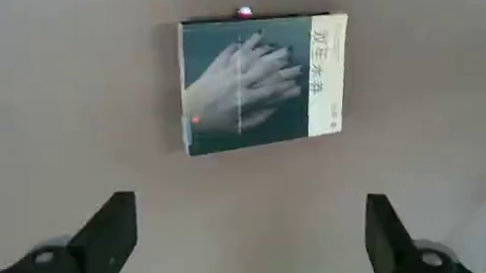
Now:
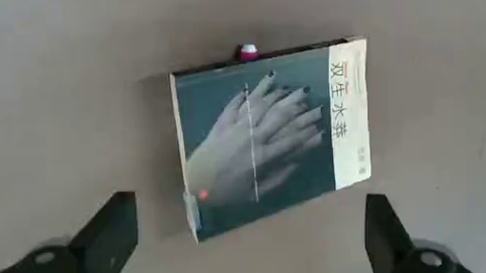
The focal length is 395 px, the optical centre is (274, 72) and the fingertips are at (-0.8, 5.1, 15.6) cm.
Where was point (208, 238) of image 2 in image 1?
[197, 155]
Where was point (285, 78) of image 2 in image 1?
[272, 37]
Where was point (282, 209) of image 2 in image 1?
[261, 144]
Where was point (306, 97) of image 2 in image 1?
[288, 55]
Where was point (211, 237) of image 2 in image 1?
[199, 155]
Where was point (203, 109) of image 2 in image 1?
[201, 53]
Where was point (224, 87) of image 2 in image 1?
[220, 37]
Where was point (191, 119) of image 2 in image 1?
[191, 60]
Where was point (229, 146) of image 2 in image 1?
[219, 85]
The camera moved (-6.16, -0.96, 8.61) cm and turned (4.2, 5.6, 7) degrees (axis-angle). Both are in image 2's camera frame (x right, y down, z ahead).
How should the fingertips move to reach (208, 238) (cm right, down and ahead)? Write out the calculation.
Match in image 1: (197, 155)
Lens distortion: small
Without the rotation = (197, 155) rotated by (-4.2, -5.6, -7) degrees = (167, 200)
Disparity in x = 167 − 208 = -41 px
Pixels from centre = 167 − 274 = -107 px
Depth = (focal length × move right − pixels from centre × move ahead) ÷ disparity = (395 × (-6.16) − (-107) × 8.61) ÷ (-41) = (-2433.2 − (-921.27)) ÷ (-41) = -1511.93 ÷ (-41) = 36.9 cm
Right of the camera = (x − centre x) × depth ÷ focal length = (208 − 274) × 36.9 ÷ 395 = -6.2 cm
Down from the camera = (y − centre y) × depth ÷ focal length = (238 − 72) × 36.9 ÷ 395 = 15.5 cm
Offset = (right, down, depth) − fingertips = (-6.2, 15.5, 36.9) − (-0.8, 5.1, 15.6) = (-5.4, 10.4, 21.3) cm
Would closing now pinch that exact spot? no
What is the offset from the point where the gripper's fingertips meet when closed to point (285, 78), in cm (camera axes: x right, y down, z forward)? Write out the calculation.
Match in image 1: (272, 37)
Lens distortion: small
Without the rotation = (272, 37) rotated by (-4.2, -5.6, -7) degrees = (231, 69)
Disparity in x = 231 − 285 = -54 px
Pixels from centre = 231 − 274 = -43 px
Depth = (focal length × move right − pixels from centre × move ahead) ÷ disparity = (395 × (-6.16) − (-43) × 8.61) ÷ (-54) = (-2433.2 − (-370.23)) ÷ (-54) = -2062.97 ÷ (-54) = 38.2 cm
Right of the camera = (x − centre x) × depth ÷ focal length = (285 − 274) × 38.2 ÷ 395 = 1.1 cm
Down from the camera = (y − centre y) × depth ÷ focal length = (78 − 72) × 38.2 ÷ 395 = 0.6 cm
Offset = (right, down, depth) − fingertips = (1.1, 0.6, 38.2) − (-0.8, 5.1, 15.6) = (1.9, -4.5, 22.6) cm
Would closing now pinch that exact spot? no
